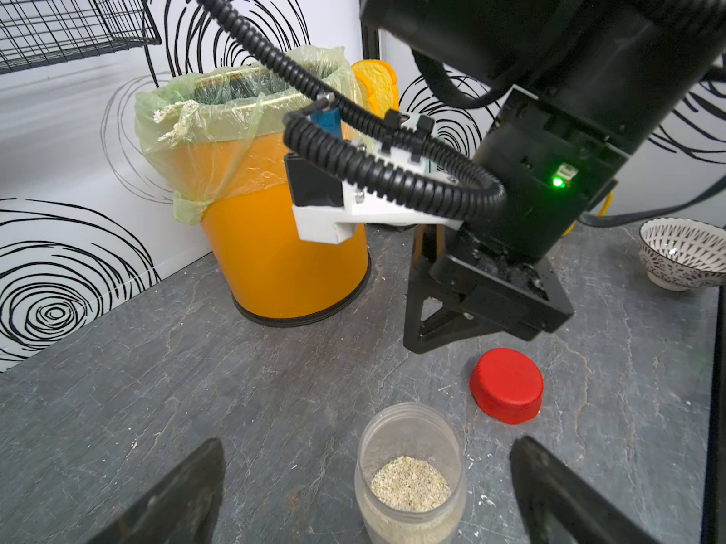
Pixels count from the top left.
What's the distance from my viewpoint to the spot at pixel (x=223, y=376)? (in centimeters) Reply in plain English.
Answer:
Close to 38.8 centimeters.
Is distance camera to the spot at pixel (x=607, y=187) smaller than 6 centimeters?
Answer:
no
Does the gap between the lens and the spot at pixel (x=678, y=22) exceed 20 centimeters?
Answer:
no
